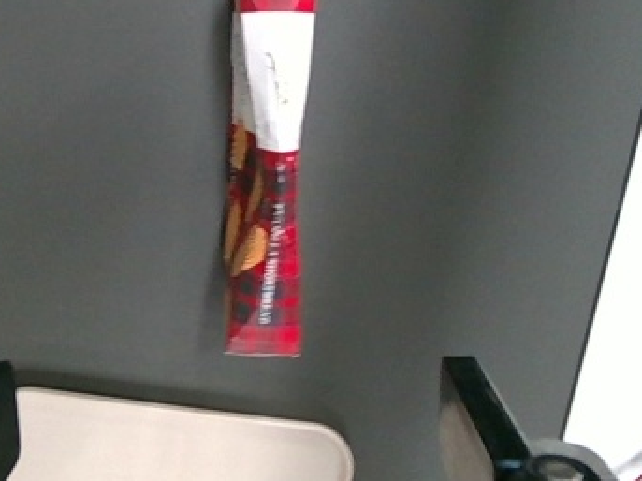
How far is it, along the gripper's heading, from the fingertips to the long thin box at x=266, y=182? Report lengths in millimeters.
About 229 mm.

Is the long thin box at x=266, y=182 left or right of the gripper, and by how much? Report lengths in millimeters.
Right: 8 mm.

